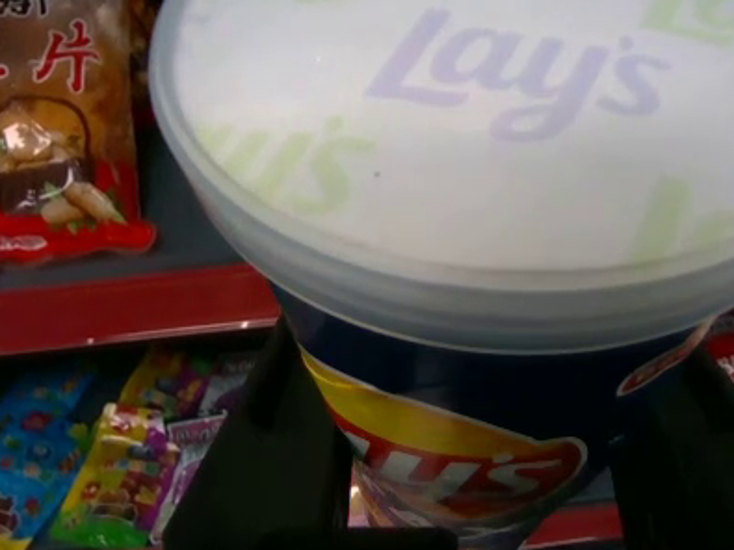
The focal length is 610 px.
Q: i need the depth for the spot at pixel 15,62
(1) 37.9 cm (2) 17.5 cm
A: 1
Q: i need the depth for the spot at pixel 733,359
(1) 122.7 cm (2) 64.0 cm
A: 2
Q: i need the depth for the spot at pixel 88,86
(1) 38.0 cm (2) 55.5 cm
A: 1
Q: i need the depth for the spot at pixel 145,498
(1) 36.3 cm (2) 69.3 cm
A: 2
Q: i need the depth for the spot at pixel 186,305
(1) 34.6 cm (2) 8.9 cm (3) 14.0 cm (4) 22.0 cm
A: 1
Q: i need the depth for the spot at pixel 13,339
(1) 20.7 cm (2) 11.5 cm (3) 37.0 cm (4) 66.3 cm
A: 3
